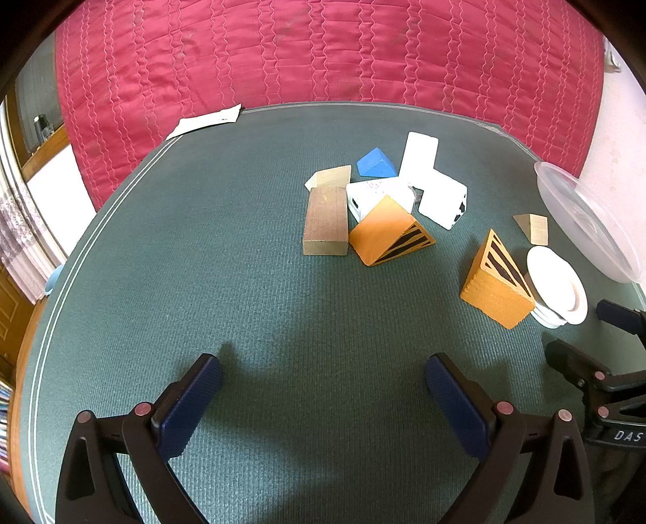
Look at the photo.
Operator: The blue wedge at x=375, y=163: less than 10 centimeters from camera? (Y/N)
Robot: N
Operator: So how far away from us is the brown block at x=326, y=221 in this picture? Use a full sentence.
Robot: The image puts the brown block at x=326, y=221 at a depth of 15.3 centimeters.
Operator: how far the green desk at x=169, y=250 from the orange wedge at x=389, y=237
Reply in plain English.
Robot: Straight-line distance, the green desk at x=169, y=250 to the orange wedge at x=389, y=237: 16.0 centimeters.
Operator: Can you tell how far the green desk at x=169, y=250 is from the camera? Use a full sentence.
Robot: In this image, the depth of the green desk at x=169, y=250 is roughly 16.6 centimeters.
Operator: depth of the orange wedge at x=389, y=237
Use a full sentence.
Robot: The image puts the orange wedge at x=389, y=237 at a depth of 14.0 centimeters.
